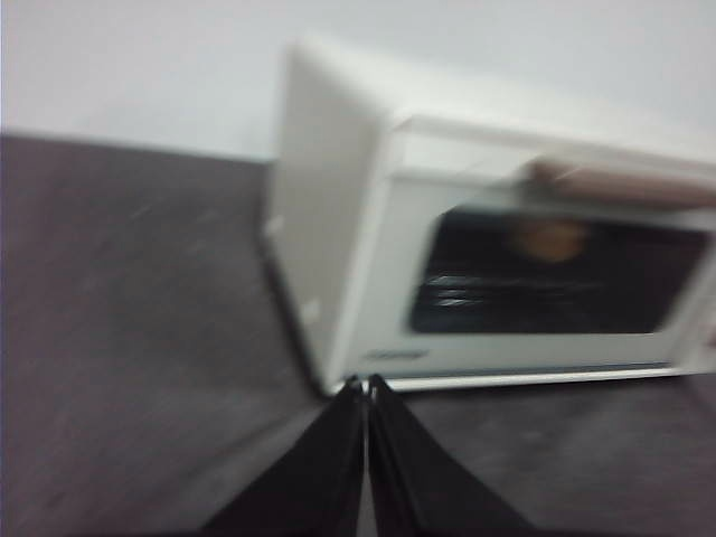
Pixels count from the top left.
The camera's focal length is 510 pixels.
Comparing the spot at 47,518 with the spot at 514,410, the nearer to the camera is the spot at 47,518.
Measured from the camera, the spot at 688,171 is 0.297 m away.
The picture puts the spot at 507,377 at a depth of 0.360 m.
